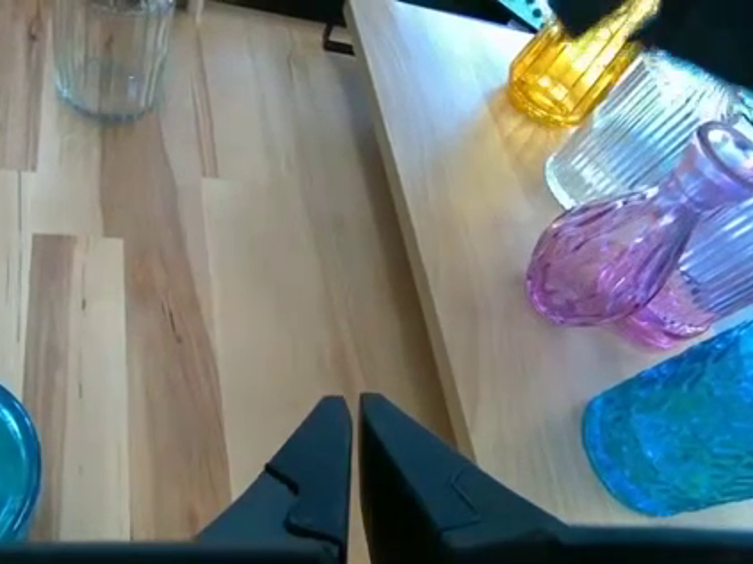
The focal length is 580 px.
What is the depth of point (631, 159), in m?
0.332
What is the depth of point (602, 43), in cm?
36.0
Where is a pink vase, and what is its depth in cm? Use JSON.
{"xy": [609, 248], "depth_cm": 28.1}
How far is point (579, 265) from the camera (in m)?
0.294
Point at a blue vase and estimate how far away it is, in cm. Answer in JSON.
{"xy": [727, 427], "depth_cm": 22.4}
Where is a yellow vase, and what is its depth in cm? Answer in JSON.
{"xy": [565, 72], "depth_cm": 37.9}
